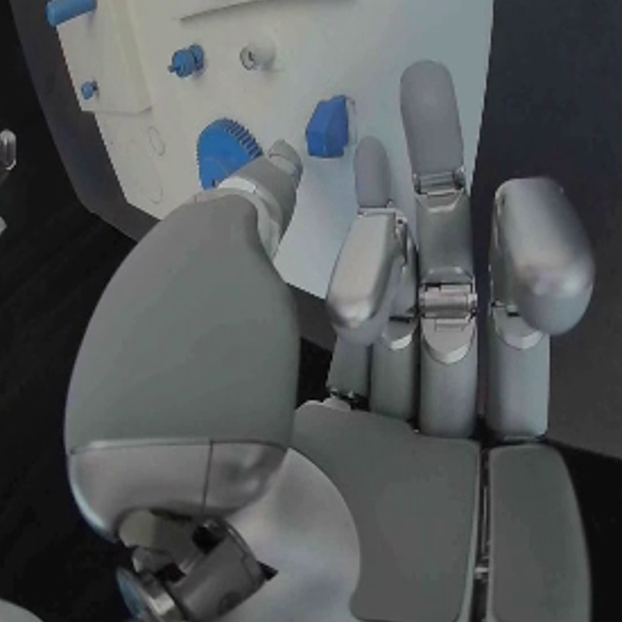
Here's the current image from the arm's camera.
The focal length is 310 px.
Estimate the distance between the camera and the gear near (229, 154). No need to be exact. Answer: 0.17 m
